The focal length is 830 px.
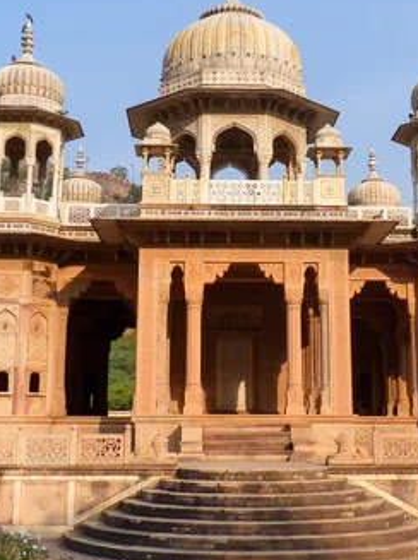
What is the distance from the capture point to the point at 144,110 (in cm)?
2267

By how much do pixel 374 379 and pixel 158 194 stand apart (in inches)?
457

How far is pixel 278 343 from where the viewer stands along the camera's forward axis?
22224mm

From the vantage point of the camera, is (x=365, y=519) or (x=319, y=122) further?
(x=319, y=122)

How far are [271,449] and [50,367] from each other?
20.8 ft

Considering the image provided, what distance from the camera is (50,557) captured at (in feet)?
43.5

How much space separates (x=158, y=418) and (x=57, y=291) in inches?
206

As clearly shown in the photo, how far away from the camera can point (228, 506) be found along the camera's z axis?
1380 centimetres

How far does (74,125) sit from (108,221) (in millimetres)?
4072

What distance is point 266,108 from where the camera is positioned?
21.7m

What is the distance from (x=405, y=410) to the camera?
2248 cm

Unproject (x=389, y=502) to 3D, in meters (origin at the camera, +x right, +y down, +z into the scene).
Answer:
(3.26, 4.00, 15.25)

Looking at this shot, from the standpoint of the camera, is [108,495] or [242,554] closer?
[242,554]

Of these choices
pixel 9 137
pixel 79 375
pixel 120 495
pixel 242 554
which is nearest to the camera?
pixel 242 554

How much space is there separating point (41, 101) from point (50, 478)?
1007 centimetres

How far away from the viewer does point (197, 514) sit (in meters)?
13.7

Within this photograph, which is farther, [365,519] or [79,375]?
[79,375]

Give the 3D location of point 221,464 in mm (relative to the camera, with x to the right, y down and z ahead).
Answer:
(246, 3421, 15782)

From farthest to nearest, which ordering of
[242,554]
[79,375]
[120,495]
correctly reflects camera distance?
[79,375]
[120,495]
[242,554]

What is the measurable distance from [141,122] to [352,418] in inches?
411

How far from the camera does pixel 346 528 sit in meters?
13.3

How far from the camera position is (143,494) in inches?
594

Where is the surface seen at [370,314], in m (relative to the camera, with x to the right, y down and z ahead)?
(4.76, 1.00, 24.44)
